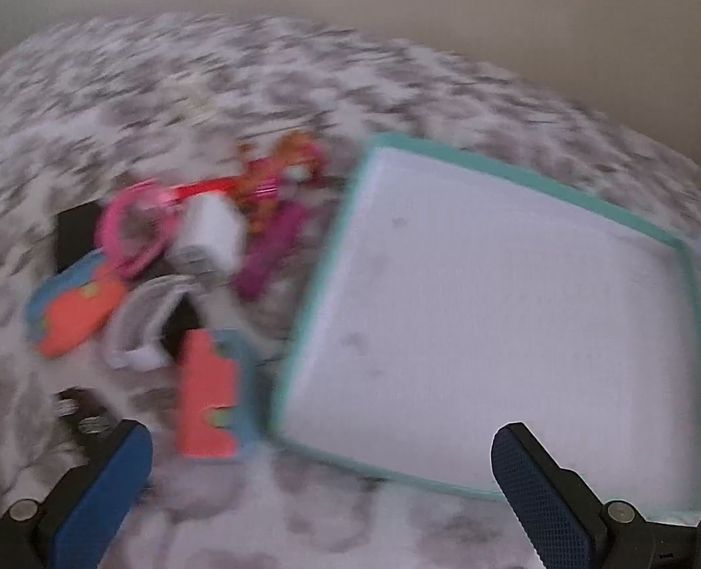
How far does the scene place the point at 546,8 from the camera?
397 millimetres

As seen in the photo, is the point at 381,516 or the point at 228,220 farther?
the point at 228,220

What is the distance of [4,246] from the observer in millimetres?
247

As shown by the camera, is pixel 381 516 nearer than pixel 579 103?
Yes

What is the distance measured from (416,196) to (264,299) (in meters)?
0.136

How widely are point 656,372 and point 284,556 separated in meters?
0.271

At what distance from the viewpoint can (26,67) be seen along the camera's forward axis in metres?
0.449

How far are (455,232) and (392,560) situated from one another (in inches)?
8.29

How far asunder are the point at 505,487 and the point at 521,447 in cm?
1.4

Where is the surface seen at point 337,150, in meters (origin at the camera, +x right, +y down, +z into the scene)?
(-0.009, -0.110, 0.322)

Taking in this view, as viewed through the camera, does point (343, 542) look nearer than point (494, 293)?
Yes

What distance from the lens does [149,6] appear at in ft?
1.788

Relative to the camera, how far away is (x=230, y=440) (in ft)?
0.581

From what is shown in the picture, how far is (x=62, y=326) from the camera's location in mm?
199

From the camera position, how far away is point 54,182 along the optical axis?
0.950 feet

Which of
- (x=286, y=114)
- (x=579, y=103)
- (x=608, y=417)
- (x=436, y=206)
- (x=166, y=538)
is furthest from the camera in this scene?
(x=579, y=103)

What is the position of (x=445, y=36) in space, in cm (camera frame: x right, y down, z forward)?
(13.7, -34.3, 48.2)

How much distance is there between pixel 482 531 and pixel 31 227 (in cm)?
38.5

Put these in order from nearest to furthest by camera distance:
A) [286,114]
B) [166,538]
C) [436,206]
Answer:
[166,538] → [436,206] → [286,114]

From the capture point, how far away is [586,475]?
19.0 cm

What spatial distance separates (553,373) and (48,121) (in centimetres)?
53.6

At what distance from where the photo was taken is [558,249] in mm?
281

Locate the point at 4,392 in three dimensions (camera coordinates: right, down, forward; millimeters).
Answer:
(-220, 67, 185)
